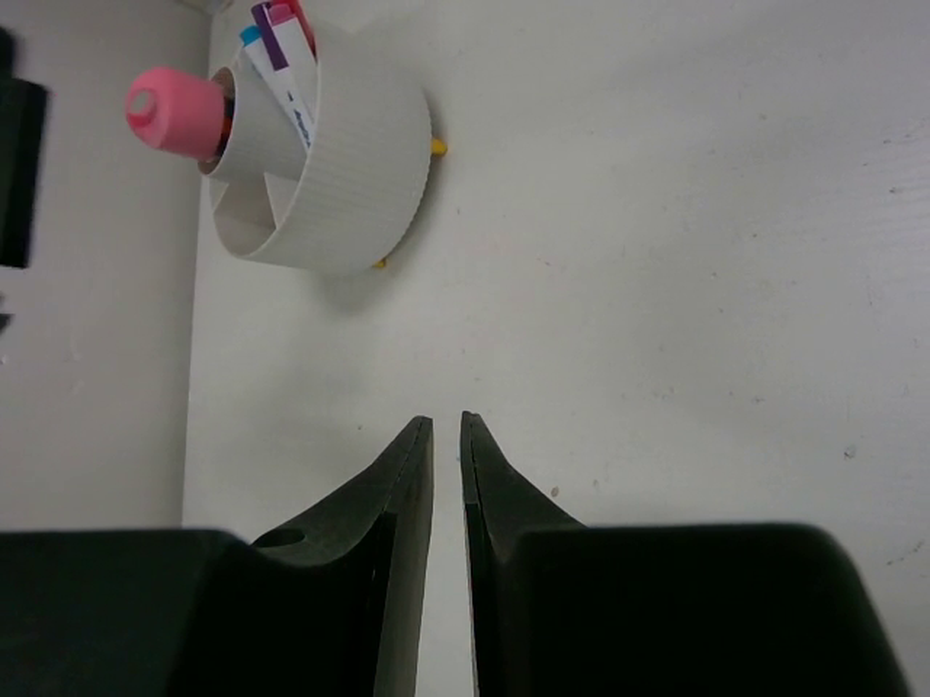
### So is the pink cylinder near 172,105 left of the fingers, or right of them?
left

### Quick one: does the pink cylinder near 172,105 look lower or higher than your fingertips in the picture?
higher

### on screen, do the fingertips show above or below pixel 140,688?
above

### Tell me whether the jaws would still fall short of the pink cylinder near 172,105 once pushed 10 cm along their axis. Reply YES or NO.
YES

